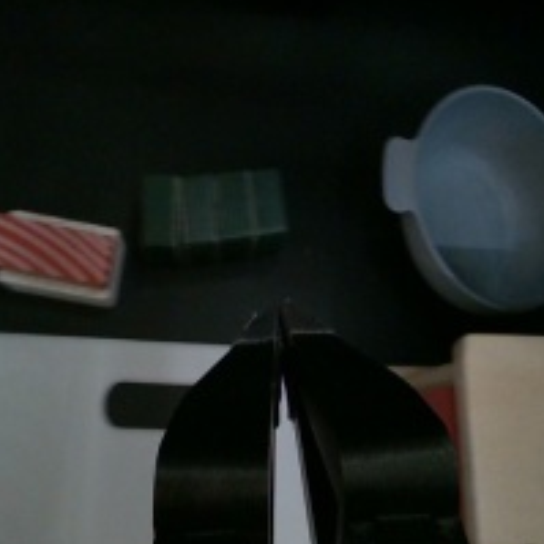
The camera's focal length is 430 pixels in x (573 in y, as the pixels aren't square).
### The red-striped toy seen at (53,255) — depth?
27.5 cm

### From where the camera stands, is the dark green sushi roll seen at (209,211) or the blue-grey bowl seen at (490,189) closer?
The dark green sushi roll

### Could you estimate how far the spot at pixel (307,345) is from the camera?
10.9 cm

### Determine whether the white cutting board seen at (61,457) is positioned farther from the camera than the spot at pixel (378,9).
No

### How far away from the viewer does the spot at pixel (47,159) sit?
31.3 cm

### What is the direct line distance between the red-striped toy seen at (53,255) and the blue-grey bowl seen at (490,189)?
32.9 cm

